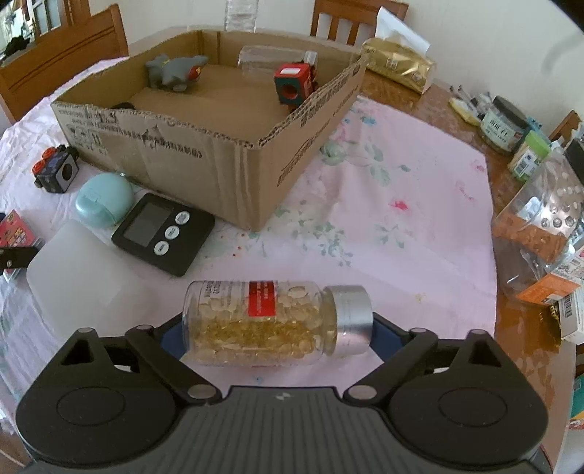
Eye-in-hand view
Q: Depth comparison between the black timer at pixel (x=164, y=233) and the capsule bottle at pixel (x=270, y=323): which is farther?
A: The black timer.
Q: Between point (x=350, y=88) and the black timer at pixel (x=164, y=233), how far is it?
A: Approximately 0.223 m.
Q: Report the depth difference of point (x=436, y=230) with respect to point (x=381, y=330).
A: Approximately 0.098 m.
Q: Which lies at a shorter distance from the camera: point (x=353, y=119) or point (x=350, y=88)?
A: Point (x=350, y=88).
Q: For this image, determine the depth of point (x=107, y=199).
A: Approximately 0.173 m.
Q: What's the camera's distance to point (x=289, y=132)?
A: Approximately 0.147 m.
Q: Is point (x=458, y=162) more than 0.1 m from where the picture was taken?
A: Yes.
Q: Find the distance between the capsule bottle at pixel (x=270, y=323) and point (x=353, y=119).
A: Approximately 0.270 m.
